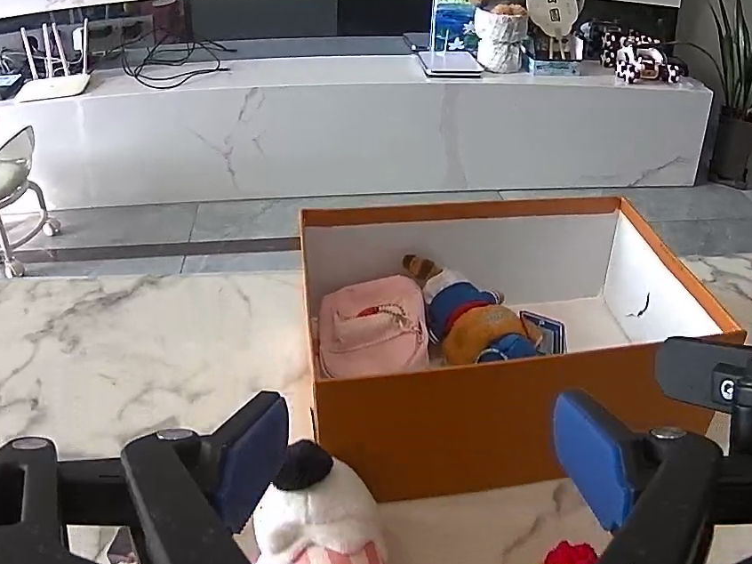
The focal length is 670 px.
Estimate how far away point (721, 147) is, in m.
1.878
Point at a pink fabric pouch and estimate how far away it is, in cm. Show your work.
Position in the image: (370, 325)
Edges: (318, 331), (424, 321)
Size in the image = √((424 - 318)² + (331 - 321)²) = 106 px
True size ≈ 8.7 cm
Depth = focal length × true size / size in the image = 670 × 8.7 / 106 = 55.0 cm
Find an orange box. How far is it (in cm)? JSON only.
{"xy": [588, 264], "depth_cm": 62.3}
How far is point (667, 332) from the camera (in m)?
0.519
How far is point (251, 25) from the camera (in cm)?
170.6
